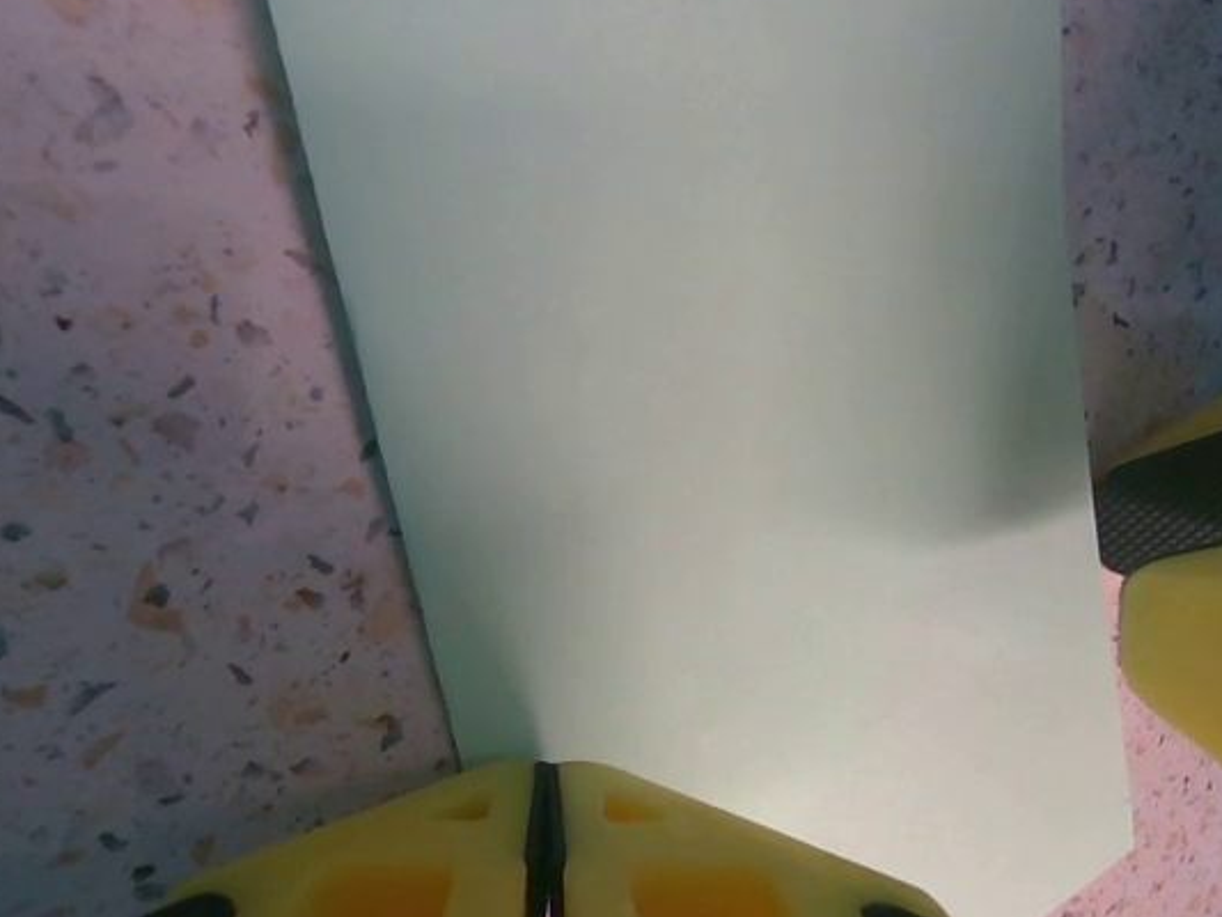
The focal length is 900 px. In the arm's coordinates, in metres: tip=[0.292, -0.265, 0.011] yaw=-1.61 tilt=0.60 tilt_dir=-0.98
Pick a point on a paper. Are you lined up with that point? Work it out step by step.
Paper: pixel (695, 207)
Going straight down, the gripper lands at: (537, 795)
Offset right in the picture ≈ 0.019 m
Offset up in the picture ≈ 0.062 m
Picture right, in the arm's axes = (cos(yaw), sin(yaw)) = (cos(-1.61), sin(-1.61)) = (-0.039, -0.999)
Picture up, in the arm's axes = (-sin(yaw), cos(yaw)) = (0.999, -0.039)
Move = offset right * picture right + offset up * picture up = 0.019 * (-0.039, -0.999) + 0.062 * (0.999, -0.039) = (0.061, -0.021) m
New position = tip + move = (0.292, -0.265) + (0.061, -0.021) = (0.353, -0.286) m
Distance to move = sqrt(0.061^2 + (-0.021)^2) = 0.065 m
Lined up (within 0.02 m)? 0.065 >= 0.02, so no
